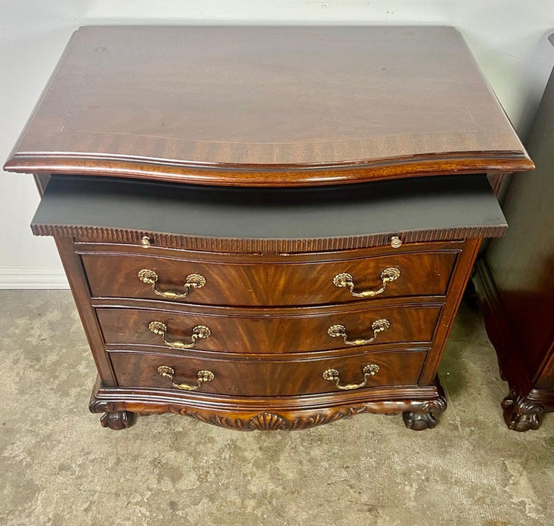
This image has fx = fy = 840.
Question: If I drew a straight line from the mahogany chest of drawers at (x=267, y=216) to the ball and claw foot at (x=522, y=413), how long would it be in feet? Roughly is fine.
Answer: My estimate is 3 feet.

Question: Determine the physical width of the mahogany chest of drawers at (x=267, y=216). Use feet. Roughly is fine.
Answer: Probably around 3 feet.

Question: what is distance of the mahogany chest of drawers at (x=267, y=216) to the camera
Use feet. Roughly is fine.
Answer: Roughly 5 feet from the viewpoint.

